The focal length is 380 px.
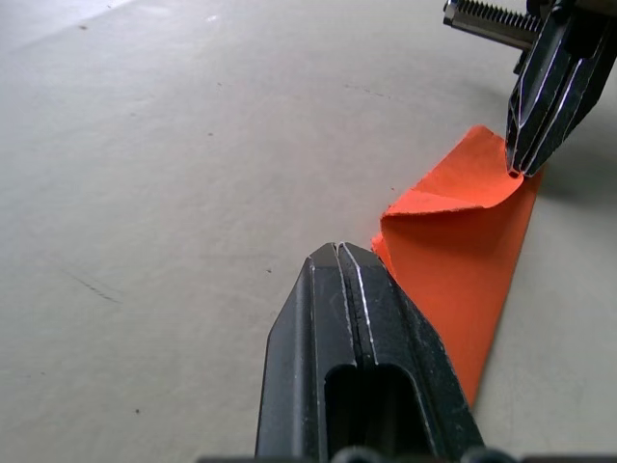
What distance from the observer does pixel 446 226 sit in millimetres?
126

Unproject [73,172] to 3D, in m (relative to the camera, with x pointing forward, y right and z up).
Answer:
(0.128, -0.080, 0.020)

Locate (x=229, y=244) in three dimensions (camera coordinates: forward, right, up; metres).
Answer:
(0.121, -0.025, -0.004)

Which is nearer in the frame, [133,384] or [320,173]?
[133,384]

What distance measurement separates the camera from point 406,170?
0.513ft

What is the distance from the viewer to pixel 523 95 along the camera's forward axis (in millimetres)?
161

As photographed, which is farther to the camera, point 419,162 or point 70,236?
point 419,162

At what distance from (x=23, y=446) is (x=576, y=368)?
0.462 feet

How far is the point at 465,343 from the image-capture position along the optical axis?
0.105 metres

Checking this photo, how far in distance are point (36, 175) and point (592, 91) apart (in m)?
0.210

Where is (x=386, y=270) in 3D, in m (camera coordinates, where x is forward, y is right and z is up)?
(0.075, 0.015, -0.008)

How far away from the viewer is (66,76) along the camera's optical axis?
16.3cm

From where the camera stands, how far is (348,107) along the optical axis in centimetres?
18.3

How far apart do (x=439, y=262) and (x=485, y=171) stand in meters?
0.068

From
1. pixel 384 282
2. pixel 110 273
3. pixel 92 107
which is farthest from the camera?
pixel 92 107

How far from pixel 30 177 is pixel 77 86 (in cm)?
5.7

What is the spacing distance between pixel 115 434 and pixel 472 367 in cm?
9.0

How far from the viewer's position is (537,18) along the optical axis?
17.5 cm

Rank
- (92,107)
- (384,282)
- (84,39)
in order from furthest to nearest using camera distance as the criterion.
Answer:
(84,39) → (92,107) → (384,282)

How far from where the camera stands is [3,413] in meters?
0.081

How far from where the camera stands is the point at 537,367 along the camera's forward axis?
0.109 m

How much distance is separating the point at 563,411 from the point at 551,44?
14.4cm

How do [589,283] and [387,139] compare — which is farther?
[387,139]
